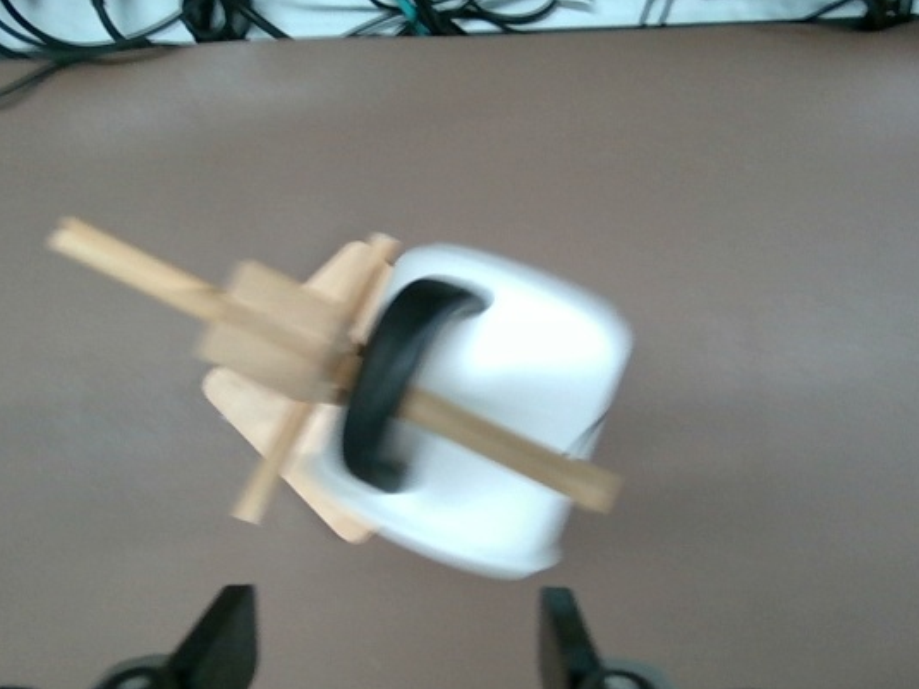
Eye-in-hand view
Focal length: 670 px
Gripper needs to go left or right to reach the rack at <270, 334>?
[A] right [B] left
B

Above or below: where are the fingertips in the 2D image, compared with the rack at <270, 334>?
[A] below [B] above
A

